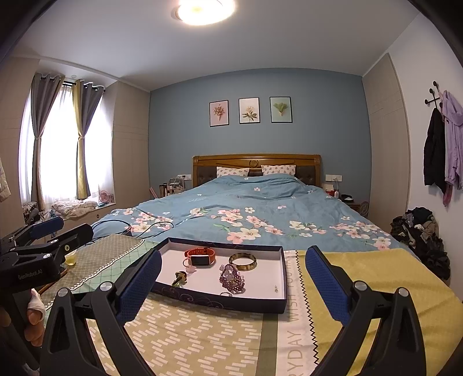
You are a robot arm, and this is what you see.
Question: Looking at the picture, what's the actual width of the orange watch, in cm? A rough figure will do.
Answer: 7

